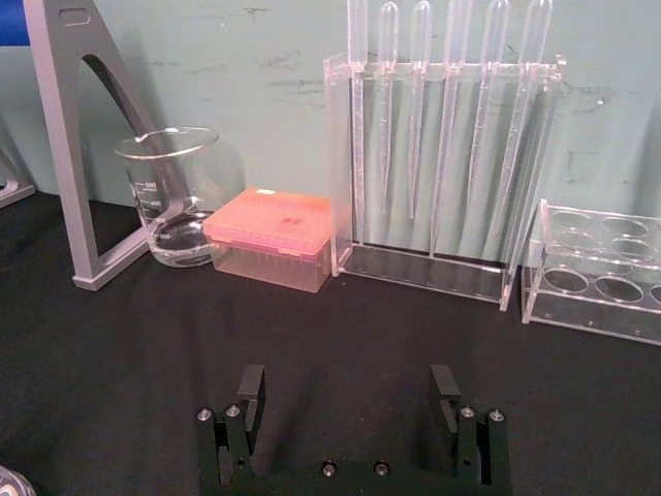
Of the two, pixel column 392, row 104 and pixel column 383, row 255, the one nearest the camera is pixel column 392, row 104.
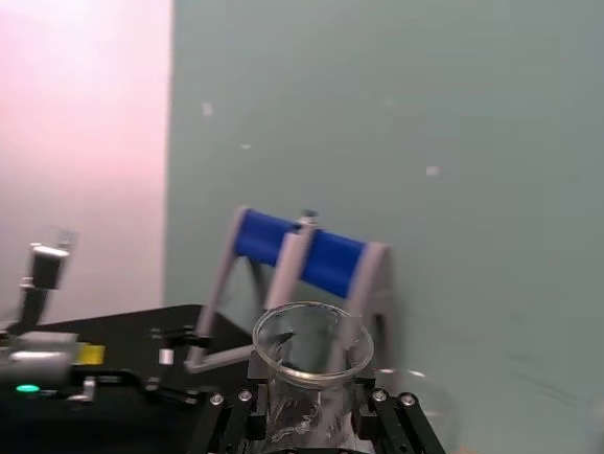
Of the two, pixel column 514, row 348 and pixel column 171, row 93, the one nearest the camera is pixel column 514, row 348.
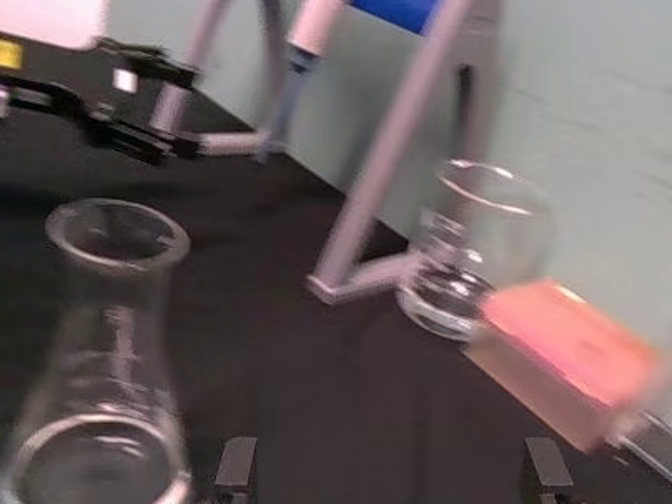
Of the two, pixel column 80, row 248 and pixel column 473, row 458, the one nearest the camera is pixel column 80, row 248.
